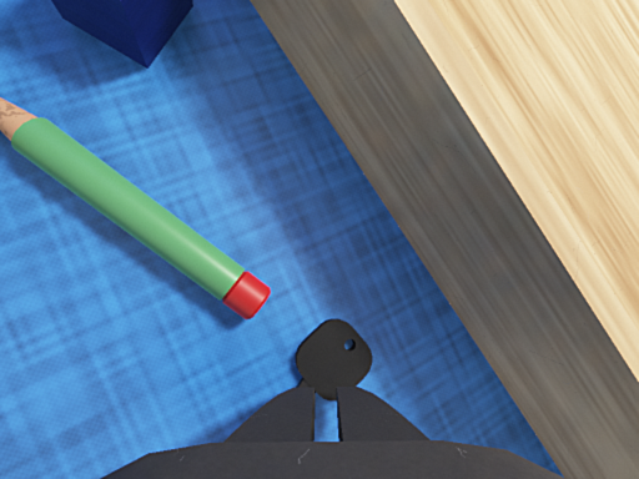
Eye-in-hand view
Can you tell me which is farther away, the marker at (132, 210) or the point at (527, 450)?
Answer: point at (527, 450)
How far away from the viewer does the point at (612, 233) sit? In cm, please. Leave out the unit.
Answer: 15.2
Can you measure the key at (332, 358) to the marker at (132, 210)? In cm, please. Leave out the unit.
Answer: 7.7
Estimate depth: the key at (332, 358). In cm, please. Leave out the unit.
Answer: 11.5
